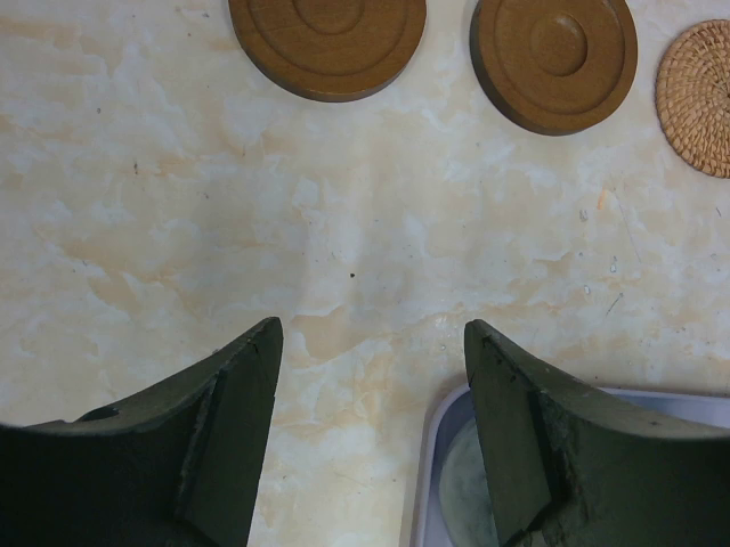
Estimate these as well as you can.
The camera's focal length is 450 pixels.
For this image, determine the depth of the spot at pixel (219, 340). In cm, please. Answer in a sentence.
From the lens, the spot at pixel (219, 340) is about 23.9cm away.
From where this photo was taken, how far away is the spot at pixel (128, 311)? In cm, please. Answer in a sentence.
The depth of the spot at pixel (128, 311) is 23.1cm.
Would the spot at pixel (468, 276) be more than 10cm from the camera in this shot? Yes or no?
yes
